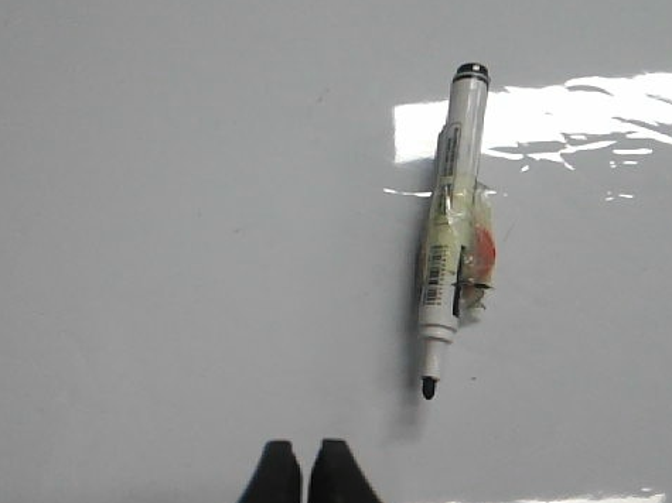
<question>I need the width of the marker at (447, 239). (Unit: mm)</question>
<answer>I'd say 17 mm.</answer>
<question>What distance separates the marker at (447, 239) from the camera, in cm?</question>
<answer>26.0 cm from the camera.</answer>
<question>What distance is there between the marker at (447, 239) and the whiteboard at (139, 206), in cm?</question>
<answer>Best guess: 13.0 cm.</answer>
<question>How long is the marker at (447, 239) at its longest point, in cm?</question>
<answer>It's 13.3 cm long.</answer>
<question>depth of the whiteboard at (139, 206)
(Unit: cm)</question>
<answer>Depth: 29.8 cm.</answer>
